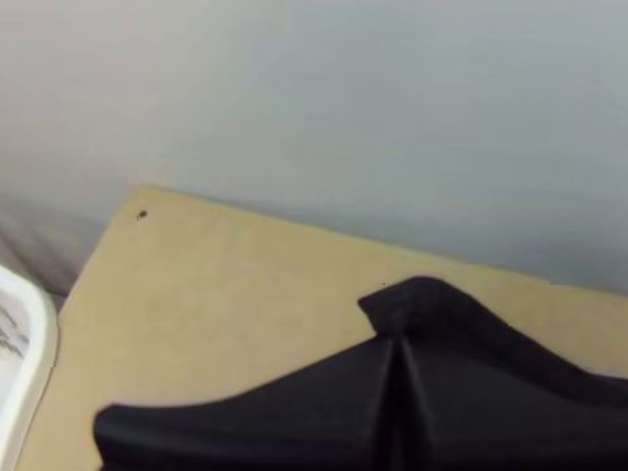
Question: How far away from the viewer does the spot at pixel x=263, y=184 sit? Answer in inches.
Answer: 12.4 in

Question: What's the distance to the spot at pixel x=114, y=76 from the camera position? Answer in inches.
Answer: 10.8 in

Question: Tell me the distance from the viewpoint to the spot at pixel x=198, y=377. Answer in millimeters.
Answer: 258 mm

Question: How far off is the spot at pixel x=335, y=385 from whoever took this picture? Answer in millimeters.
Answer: 66 mm

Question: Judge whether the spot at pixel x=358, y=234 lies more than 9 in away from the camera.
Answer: yes

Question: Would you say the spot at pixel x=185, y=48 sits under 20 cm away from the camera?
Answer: no

